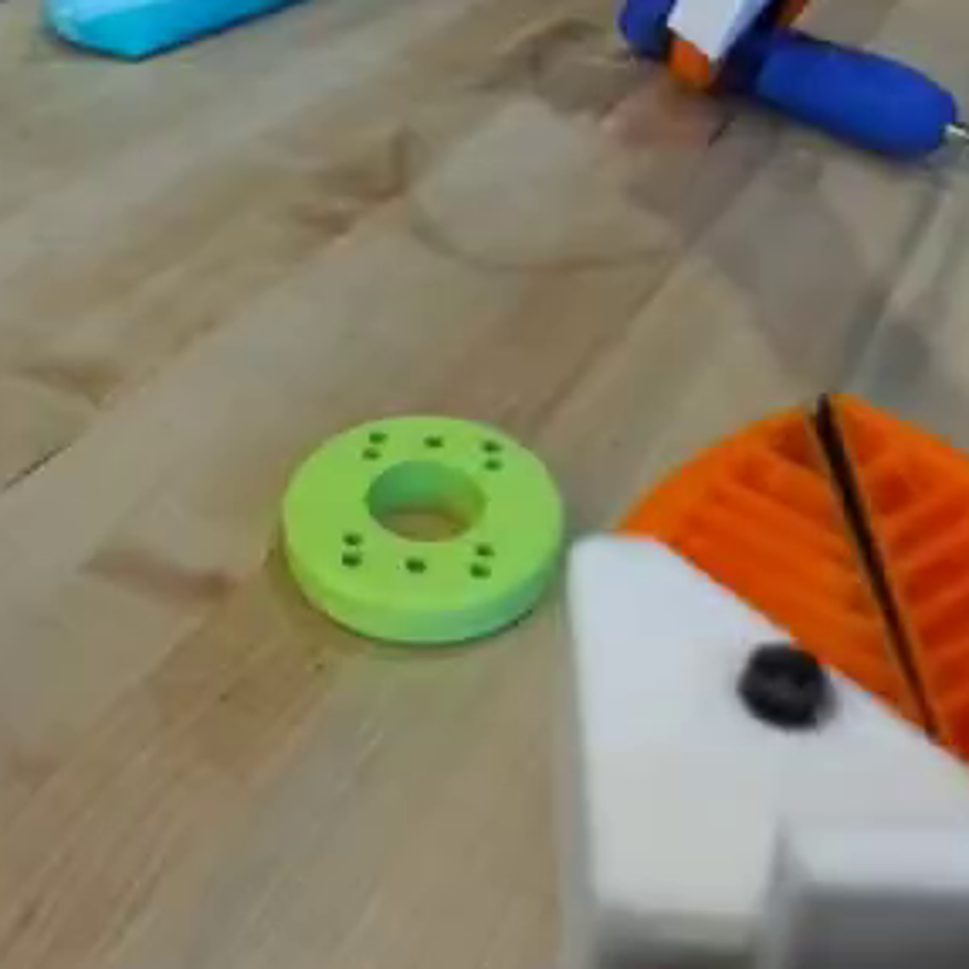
What does the green disc located at [425, 509] measure across? Roughly is fine.
9 cm
i need the depth for the green disc located at [425, 509]
Roughly is fine.
41 cm
